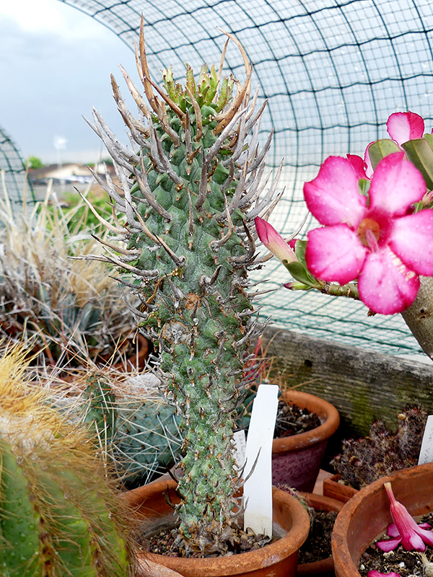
Prompt: how far away is the green plant in pot at 193,269 from the camera in this shot
[cm]
Response: roughly 45.2 cm

Prompt: Any idea how wide the white plastic plant label at 260,461 is, in cm?
Response: roughly 1.5 cm

Prompt: I'd like to know the width of the pink flower petal at 335,194. [cm]
Response: roughly 2.7 cm

Prompt: What is the real-world size of the green plant in pot at 193,269 at its longest, in cm?
Response: roughly 28.9 cm

